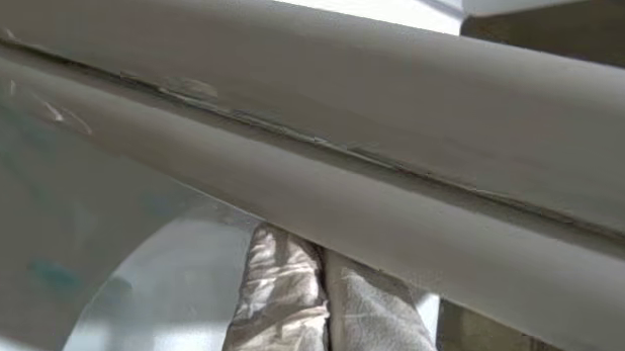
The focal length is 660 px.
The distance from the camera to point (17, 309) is 278mm.
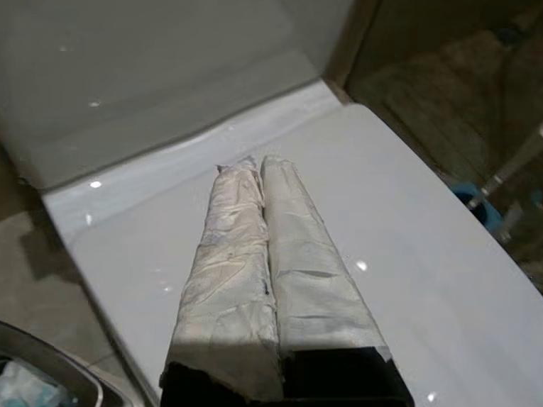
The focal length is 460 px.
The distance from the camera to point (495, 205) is 866mm.
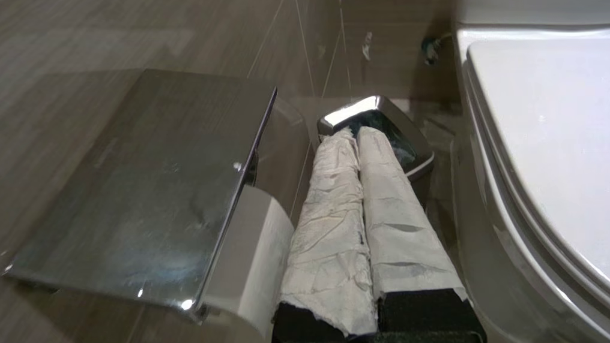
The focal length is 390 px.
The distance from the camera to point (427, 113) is 1152mm.
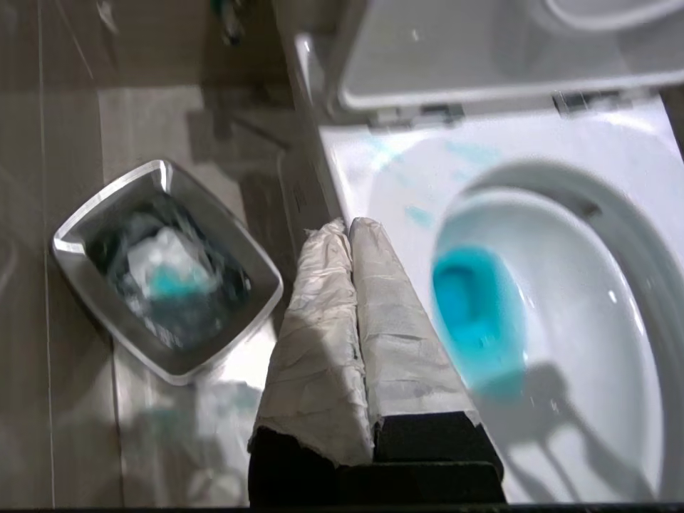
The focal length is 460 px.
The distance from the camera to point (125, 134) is 834mm.
